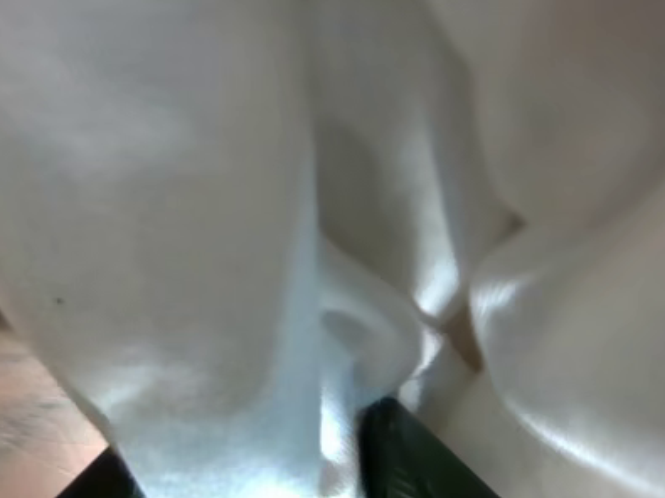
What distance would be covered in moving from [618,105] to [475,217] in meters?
0.03

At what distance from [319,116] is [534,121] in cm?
3.3

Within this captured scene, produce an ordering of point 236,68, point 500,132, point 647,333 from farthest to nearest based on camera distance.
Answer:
point 647,333, point 500,132, point 236,68

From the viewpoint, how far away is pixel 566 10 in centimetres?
7.6

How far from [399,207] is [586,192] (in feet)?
0.10

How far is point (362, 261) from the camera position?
87mm

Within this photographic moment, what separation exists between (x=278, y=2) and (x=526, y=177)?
0.05 meters

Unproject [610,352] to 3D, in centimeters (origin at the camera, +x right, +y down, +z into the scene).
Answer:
(5.0, 1.9, 10.5)

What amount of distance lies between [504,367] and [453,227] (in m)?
0.03

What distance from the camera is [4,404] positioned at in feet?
0.30

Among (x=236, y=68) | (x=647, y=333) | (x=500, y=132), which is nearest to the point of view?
(x=236, y=68)

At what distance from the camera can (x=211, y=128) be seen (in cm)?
6.6

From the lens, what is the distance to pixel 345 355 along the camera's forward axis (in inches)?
3.37

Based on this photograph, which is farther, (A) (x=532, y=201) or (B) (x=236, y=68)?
(A) (x=532, y=201)

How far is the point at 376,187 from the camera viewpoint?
0.08 metres

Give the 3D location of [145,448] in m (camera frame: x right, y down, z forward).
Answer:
(-0.025, 0.027, 0.073)

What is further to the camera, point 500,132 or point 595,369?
point 595,369

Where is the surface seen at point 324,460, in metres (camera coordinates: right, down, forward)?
(-0.002, 0.032, 0.084)

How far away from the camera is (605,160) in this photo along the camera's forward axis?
0.09 m

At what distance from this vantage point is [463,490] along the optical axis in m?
0.07

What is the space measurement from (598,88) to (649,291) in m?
0.04

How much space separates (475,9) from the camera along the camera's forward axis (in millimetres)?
73
